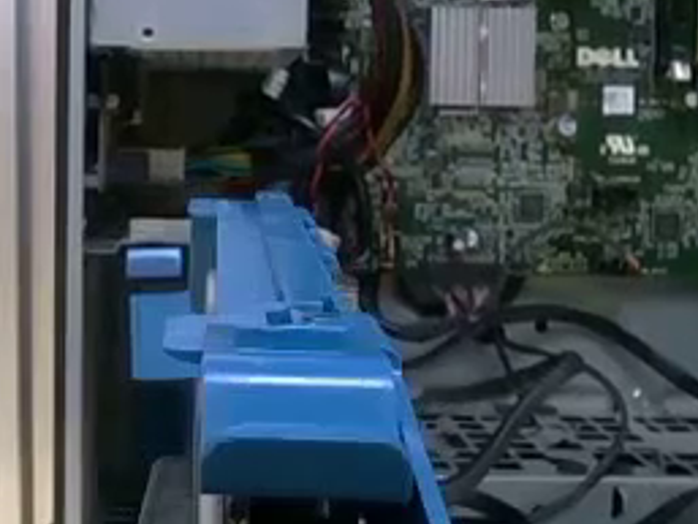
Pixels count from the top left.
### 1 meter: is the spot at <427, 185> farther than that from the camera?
no

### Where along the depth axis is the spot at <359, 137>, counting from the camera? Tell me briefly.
Estimated at 0.398 meters.

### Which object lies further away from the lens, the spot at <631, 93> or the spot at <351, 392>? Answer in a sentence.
The spot at <631, 93> is further.

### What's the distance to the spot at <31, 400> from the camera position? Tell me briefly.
0.475 meters from the camera.

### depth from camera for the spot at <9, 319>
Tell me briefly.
0.469 meters from the camera.

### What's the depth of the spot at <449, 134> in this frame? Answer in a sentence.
It's about 0.460 meters away.

